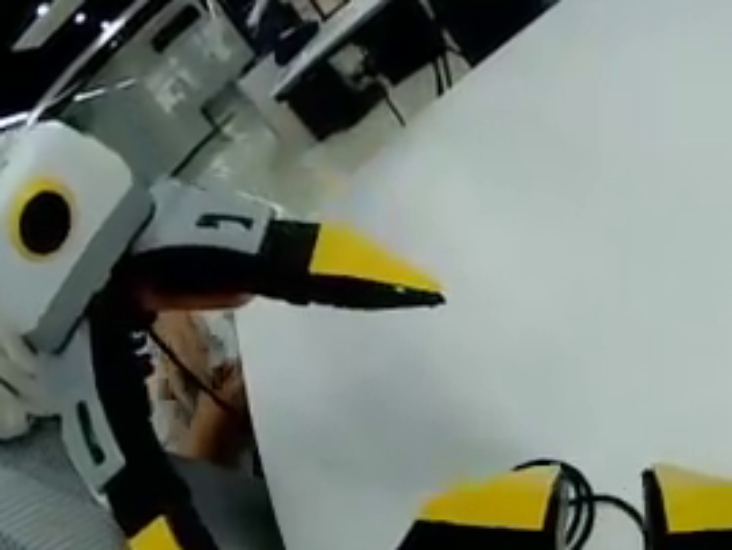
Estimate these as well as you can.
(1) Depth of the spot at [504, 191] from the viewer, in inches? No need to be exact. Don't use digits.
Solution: Fourteen inches.
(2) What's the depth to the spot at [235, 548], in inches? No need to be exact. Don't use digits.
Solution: Eleven inches.
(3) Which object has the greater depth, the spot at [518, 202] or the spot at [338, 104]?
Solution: The spot at [338, 104].
